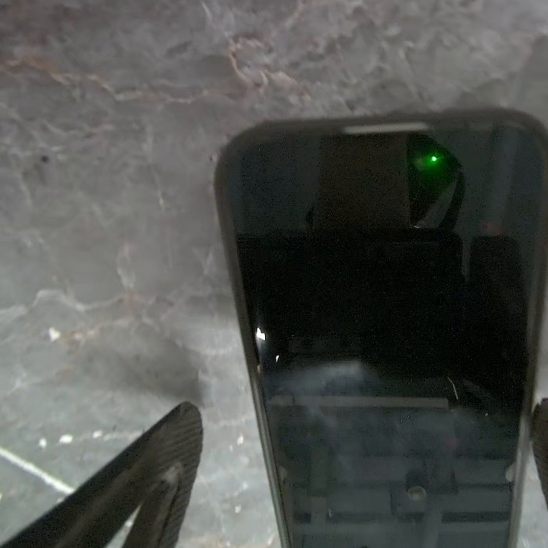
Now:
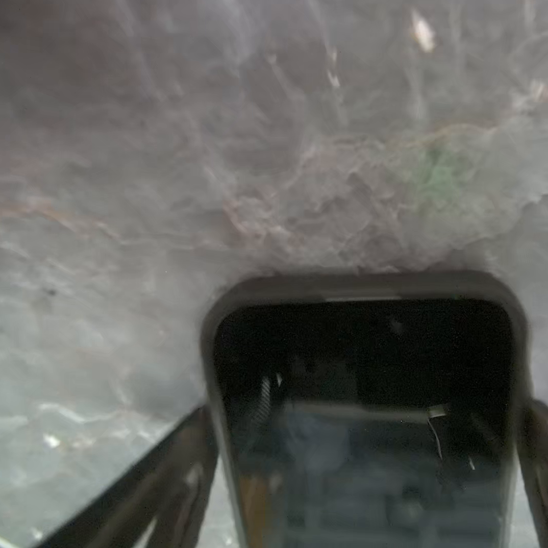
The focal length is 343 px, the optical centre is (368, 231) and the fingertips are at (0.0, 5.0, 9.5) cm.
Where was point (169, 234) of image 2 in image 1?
[166, 86]
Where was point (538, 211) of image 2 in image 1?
out of view
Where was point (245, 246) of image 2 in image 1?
[246, 96]
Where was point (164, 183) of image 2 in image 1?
[159, 25]
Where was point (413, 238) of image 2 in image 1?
[421, 81]
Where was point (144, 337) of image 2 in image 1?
[143, 208]
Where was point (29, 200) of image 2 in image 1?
[16, 50]
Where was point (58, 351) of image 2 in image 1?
[54, 228]
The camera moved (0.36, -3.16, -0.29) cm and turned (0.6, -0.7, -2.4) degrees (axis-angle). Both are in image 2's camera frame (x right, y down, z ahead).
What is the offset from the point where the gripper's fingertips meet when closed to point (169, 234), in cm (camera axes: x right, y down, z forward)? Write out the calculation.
Same point in image 1: (166, 86)
Lens distortion: small
With the camera's turn undone = (166, 86) rotated by (-0.6, 0.7, 2.4) degrees = (179, 83)
Disparity in y = 83 - 234 = -151 px
Pixels from centre = 83 - 231 = -148 px
Depth = (focal length · move down - pixels from centre · move ahead) / disparity = (343 · (-3.16) - (-148) · (-0.29)) / (-151) = (-1083.88 - 42.92) / (-151) = -1126.8 / (-151) = 7.5 cm
Right of the camera = (x - centre x) · depth / focal length = (169 - 368) · 7.5 / 343 = -4.4 cm
Down from the camera = (y - centre y) · depth / focal length = (234 - 231) · 7.5 / 343 = 0.1 cm
From the fingertips = (right, down, depth) - fingertips = (-4.4, 0.1, 7.5) - (0.0, 5.0, 9.5) = (-4.4, -4.9, -2.0) cm
Would closing now pinch that exact spot? no
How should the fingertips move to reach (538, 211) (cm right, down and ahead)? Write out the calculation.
Same point in image 1: out of view, so can't triangulate
Depth by eye ≈ 7.9 cm
Right of the camera = (x - centre x) · depth / focal length = (538 - 368) · 7.9 / 343 = 3.9 cm
Down from the camera = (y - centre y) · depth / focal length = (211 - 231) · 7.9 / 343 = -0.5 cm
From the fingertips = (right, down, depth) - fingertips = (3.9, -0.5, 7.9) - (0.0, 5.0, 9.5) = (3.9, -5.5, -1.6) cm
Would closing now pinch that exact spot? no
